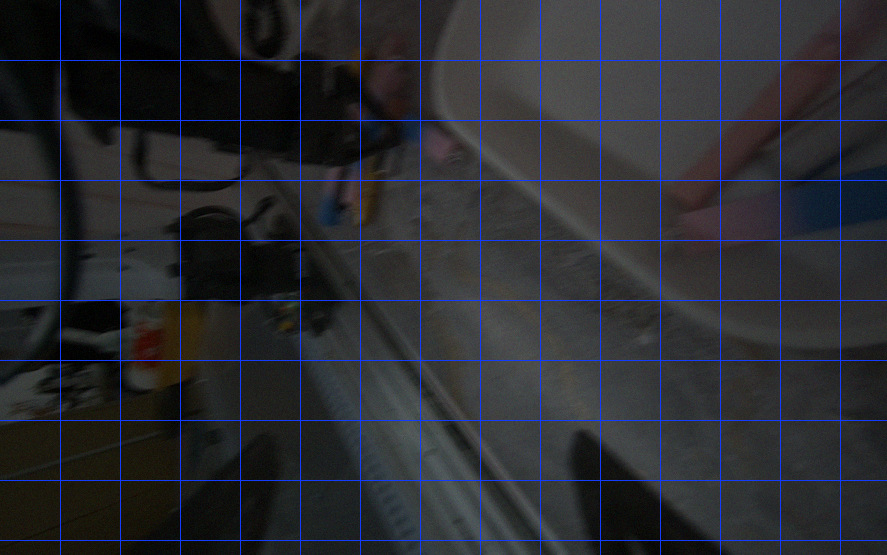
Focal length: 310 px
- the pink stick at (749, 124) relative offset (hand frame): right: 152 mm, up: 81 mm, forward: 100 mm
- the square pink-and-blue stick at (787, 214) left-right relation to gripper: right
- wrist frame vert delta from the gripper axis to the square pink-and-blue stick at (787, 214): up: 48 mm
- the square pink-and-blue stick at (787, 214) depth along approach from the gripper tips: 74 mm
